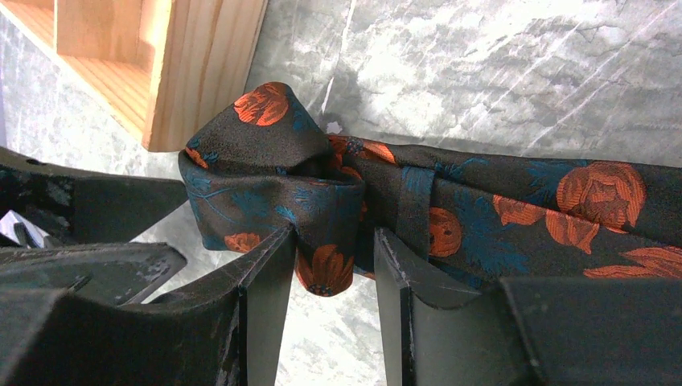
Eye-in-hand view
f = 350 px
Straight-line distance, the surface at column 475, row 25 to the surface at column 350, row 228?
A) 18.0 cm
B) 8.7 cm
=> B) 8.7 cm
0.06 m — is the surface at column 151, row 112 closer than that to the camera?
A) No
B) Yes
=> A) No
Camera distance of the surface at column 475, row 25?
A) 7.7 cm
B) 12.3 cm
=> B) 12.3 cm
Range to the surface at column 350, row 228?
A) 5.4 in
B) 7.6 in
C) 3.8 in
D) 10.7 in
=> A) 5.4 in
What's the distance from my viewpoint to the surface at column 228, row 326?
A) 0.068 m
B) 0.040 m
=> A) 0.068 m
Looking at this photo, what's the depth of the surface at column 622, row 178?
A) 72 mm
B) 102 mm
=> B) 102 mm
